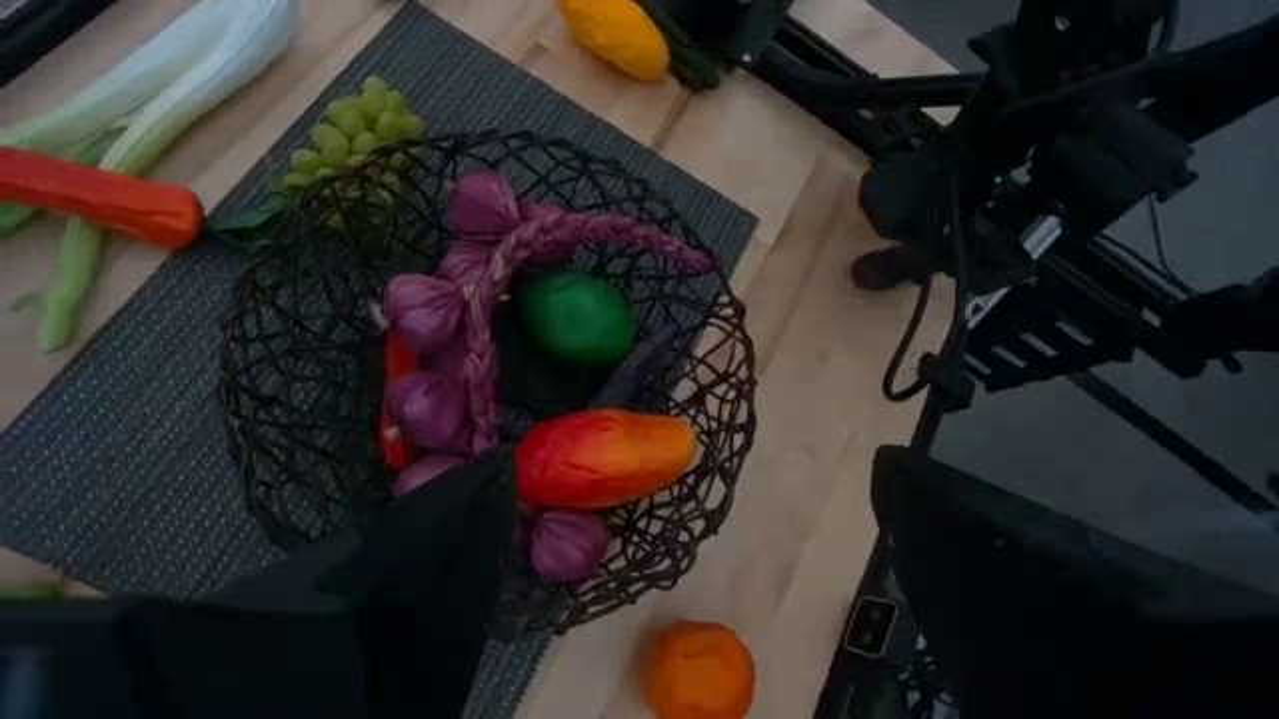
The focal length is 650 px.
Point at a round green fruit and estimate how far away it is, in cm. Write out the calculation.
Location: (576, 316)
Endpoints: (511, 305), (636, 331)
Size in pixels = √((636 - 511)² + (331 - 305)²) = 128 px
True size ≈ 8.9 cm
Depth = focal length · true size / size in pixels = 650 · 8.9 / 128 = 45.2 cm
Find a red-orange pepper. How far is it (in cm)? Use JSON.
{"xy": [604, 458], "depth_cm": 38.5}
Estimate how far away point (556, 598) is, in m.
0.39
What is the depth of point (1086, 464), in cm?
178.2
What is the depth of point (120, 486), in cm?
39.6
